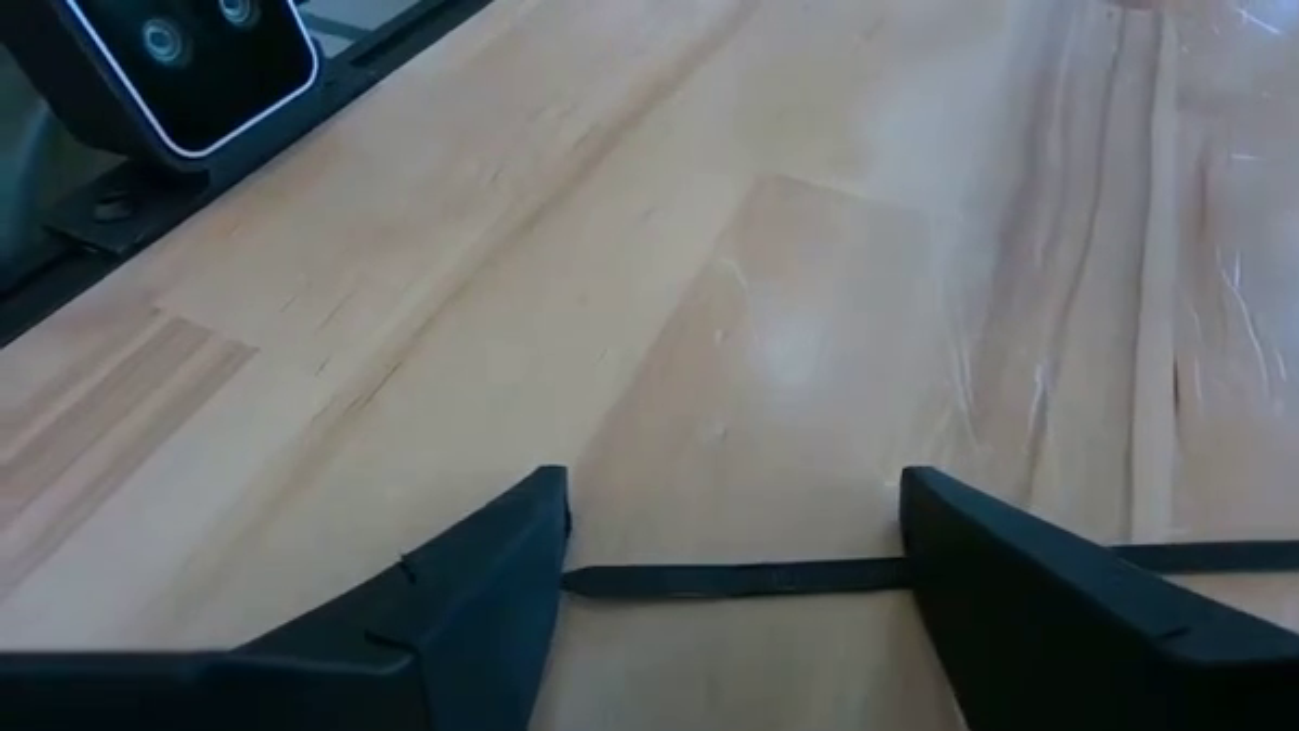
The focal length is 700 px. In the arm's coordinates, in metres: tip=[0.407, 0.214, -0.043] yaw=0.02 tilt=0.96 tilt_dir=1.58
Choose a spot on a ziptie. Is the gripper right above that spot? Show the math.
Ziptie: pixel (738, 580)
Where the gripper would land: (769, 507)
Gap right in the image ≈ -0.005 m
Gap up in the image ≈ -0.013 m
Image right, in the arm's axes = (cos(yaw), sin(yaw)) = (cos(0.02), sin(0.02)) = (1.000, 0.020)
Image up, in the arm's axes = (-sin(yaw), cos(yaw)) = (-0.020, 1.000)
Move = gap right × image right + gap up × image up = -0.005 × (1.000, 0.020) + (-0.013) × (-0.020, 1.000) = (-0.005, -0.013) m
Target = tip + move = (0.407, 0.214) + (-0.005, -0.013) = (0.402, 0.201) m
Length of the move = √((-0.005)² + (-0.013)²) = 0.014 m
Lined up (within 0.02 m)? 0.014 < 0.02, so yes
